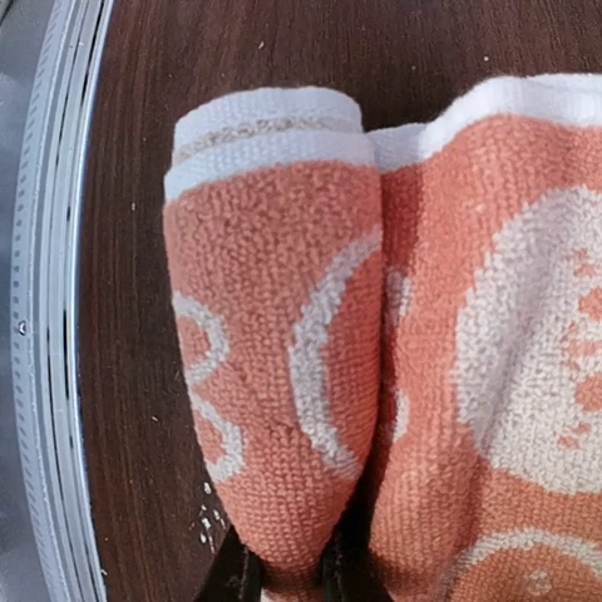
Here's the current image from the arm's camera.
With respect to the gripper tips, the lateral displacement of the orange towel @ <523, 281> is 1.3 inches to the right.
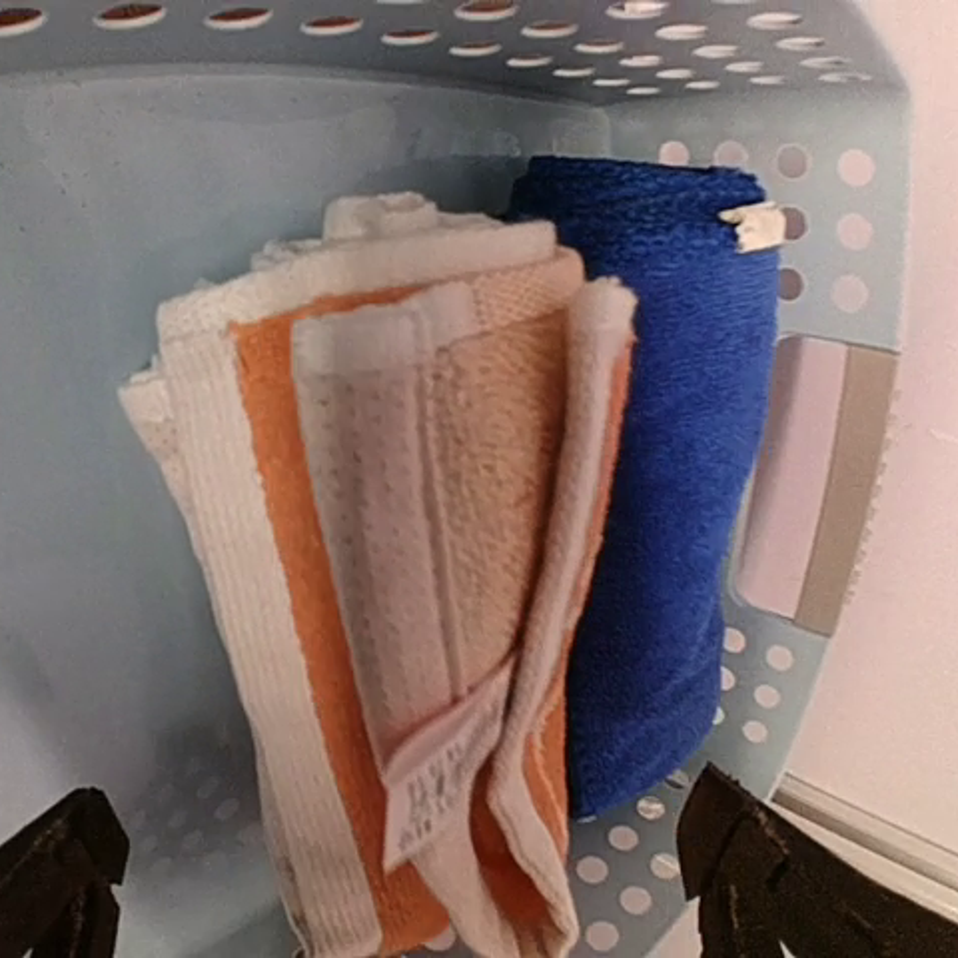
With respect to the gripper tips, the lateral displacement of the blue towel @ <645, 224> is 1.6 inches to the right.
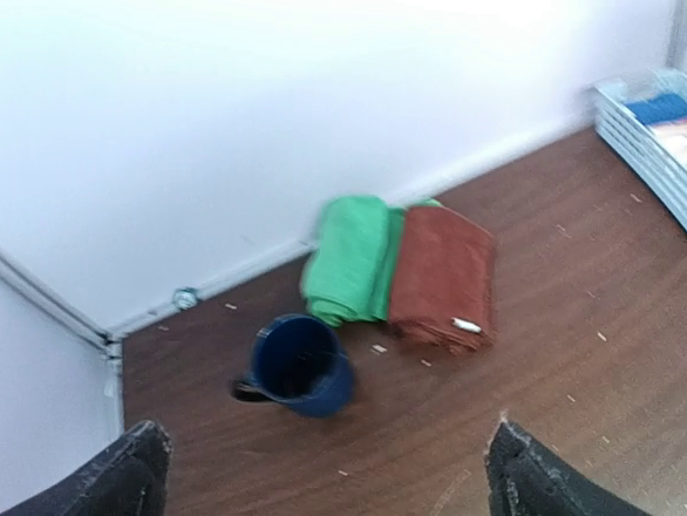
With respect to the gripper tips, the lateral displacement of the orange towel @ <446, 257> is 5.0 inches to the right.
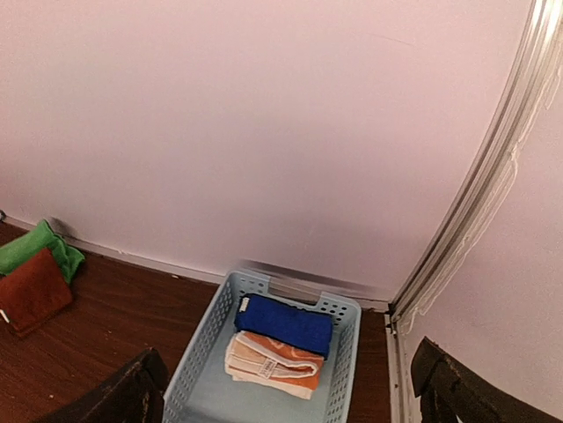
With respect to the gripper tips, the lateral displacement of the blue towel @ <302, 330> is 0.8 inches to the right.
